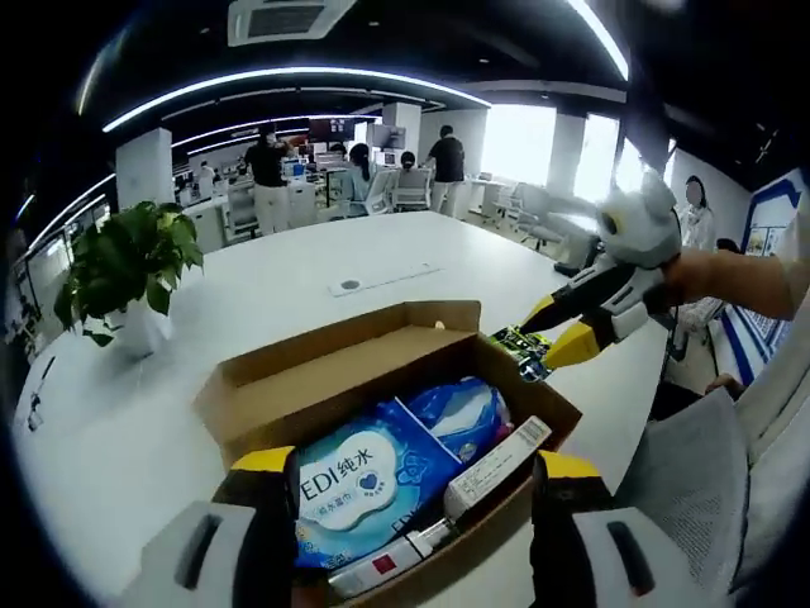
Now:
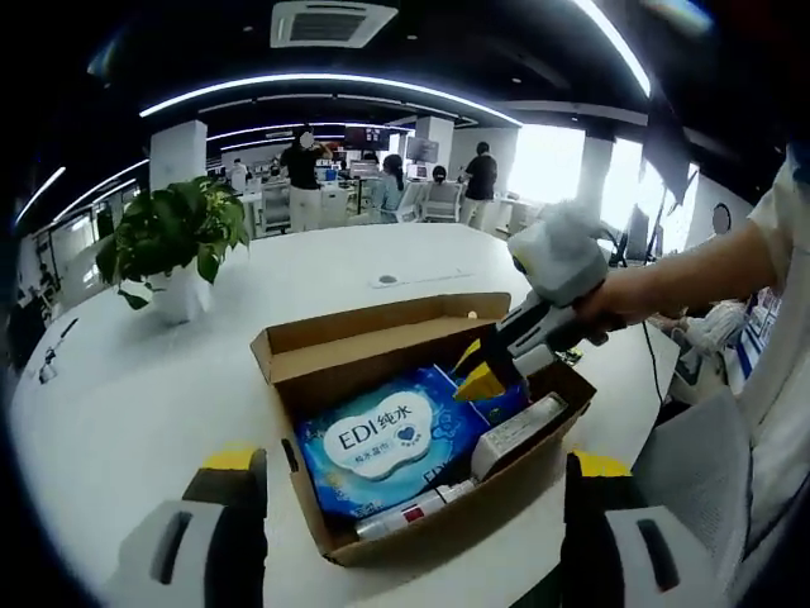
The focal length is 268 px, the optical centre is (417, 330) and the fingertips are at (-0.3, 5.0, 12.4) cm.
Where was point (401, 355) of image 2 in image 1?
[359, 391]
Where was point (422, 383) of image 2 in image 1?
[383, 419]
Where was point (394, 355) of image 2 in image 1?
[351, 392]
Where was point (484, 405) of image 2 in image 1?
[453, 441]
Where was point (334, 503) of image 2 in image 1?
[304, 556]
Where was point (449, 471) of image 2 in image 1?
[419, 518]
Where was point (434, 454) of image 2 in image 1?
[401, 502]
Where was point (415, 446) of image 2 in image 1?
[379, 496]
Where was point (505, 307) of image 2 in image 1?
[475, 316]
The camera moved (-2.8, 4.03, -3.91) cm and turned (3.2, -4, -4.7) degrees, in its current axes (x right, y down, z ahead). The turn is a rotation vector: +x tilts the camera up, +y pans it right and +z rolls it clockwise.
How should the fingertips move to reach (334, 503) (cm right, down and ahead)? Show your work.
In image 1: (304, 556)
Lens distortion: too large to triangulate
Depth by eye ≈ 17.6 cm
Right of the camera ≈ -6.7 cm
Down from the camera ≈ 14.0 cm
From the fingertips = (right, down, depth) − fingertips = (-6.7, 14.0, 17.6) − (-0.3, 5.0, 12.4) = (-6.4, 9.0, 5.2) cm
Would the fingertips close on that exact spot? no
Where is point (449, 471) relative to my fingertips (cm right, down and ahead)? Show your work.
In image 1: (419, 518)
Lens distortion: too large to triangulate
Depth by eye ≈ 21.5 cm
Right of the camera ≈ 2.9 cm
Down from the camera ≈ 12.7 cm
From the fingertips = (right, down, depth) − fingertips = (2.9, 12.7, 21.5) − (-0.3, 5.0, 12.4) = (3.2, 7.7, 9.1) cm
Would the fingertips close on that exact spot? no
